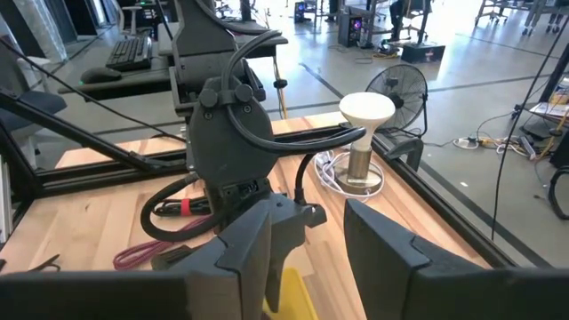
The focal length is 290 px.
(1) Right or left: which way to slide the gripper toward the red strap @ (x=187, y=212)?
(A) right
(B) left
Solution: B
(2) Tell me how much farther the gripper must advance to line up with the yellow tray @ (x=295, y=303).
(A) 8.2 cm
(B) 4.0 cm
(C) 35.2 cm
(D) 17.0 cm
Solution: D
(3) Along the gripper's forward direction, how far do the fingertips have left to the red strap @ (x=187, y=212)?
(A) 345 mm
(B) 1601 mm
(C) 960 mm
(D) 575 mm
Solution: A
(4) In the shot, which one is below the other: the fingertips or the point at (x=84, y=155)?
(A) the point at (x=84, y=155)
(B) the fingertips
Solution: B
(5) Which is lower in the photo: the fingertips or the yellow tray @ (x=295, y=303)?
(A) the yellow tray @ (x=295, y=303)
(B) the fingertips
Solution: A
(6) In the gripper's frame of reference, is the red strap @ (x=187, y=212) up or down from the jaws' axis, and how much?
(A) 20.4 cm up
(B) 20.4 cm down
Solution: B
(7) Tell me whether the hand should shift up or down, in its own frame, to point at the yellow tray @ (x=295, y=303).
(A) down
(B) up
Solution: A
